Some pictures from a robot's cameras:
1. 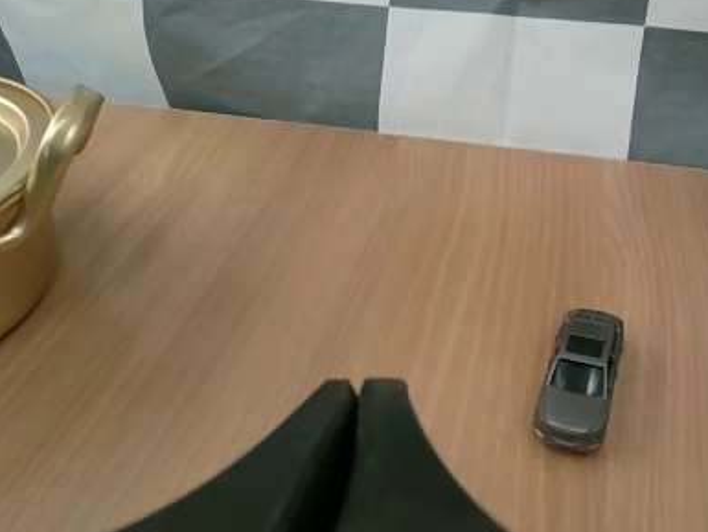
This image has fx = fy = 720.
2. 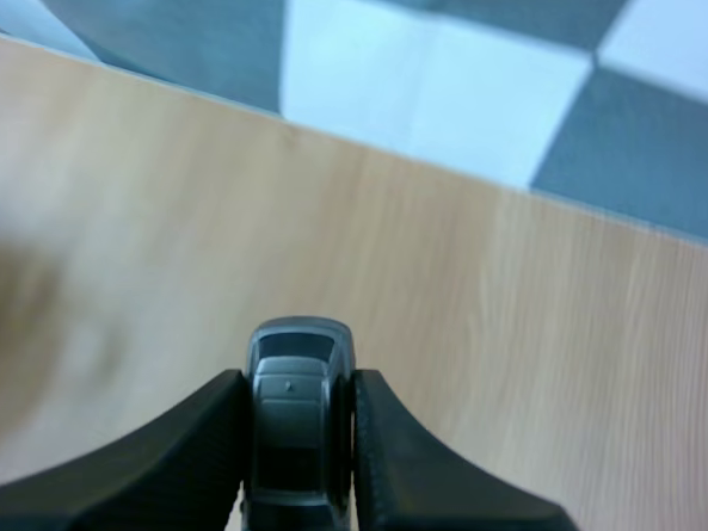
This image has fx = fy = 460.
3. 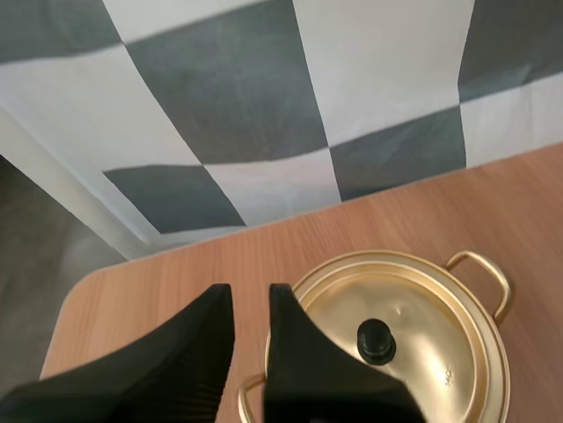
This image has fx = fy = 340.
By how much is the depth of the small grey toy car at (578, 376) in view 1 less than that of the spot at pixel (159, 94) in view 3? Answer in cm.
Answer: 8.2cm
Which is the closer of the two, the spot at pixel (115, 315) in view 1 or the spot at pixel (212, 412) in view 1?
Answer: The spot at pixel (212, 412) in view 1
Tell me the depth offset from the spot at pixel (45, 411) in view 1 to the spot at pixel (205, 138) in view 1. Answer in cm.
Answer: ~16.2cm
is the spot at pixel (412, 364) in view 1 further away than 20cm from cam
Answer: Yes
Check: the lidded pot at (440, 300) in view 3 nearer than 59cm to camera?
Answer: Yes
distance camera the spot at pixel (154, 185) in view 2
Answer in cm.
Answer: ~27.1cm
